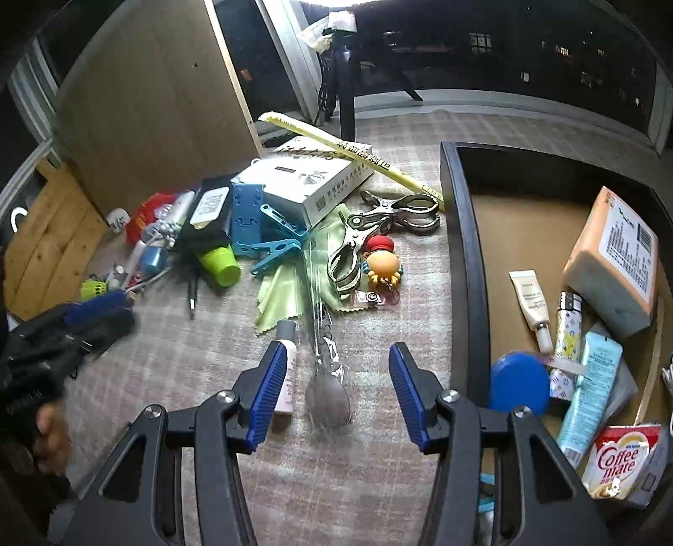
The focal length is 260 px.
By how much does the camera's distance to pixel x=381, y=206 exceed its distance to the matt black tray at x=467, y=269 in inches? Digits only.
4
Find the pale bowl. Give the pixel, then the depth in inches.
no pale bowl in this image
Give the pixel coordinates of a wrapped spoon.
x=327, y=399
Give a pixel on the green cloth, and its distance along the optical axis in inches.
x=282, y=294, 9 inches
